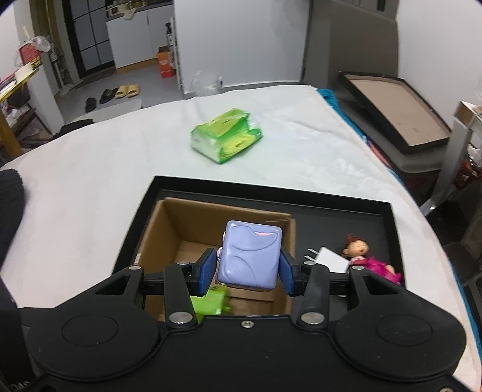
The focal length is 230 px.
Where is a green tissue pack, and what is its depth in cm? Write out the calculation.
Location: (226, 136)
Edge pixels: (213, 118), (236, 155)
Apparent span = √((236 - 213)² + (155 - 118)²) = 44 px
Real span ≈ 8.8 cm
Depth = focal length × real span / apparent span = 230 × 8.8 / 44 = 46.0 cm
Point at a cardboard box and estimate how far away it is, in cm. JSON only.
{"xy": [169, 229], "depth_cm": 26.9}
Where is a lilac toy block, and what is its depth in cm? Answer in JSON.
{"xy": [249, 255], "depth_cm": 12.4}
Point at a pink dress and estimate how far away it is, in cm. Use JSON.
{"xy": [366, 256], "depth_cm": 30.3}
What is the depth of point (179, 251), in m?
0.30
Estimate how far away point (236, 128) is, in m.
0.47
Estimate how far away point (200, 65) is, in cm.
129.4
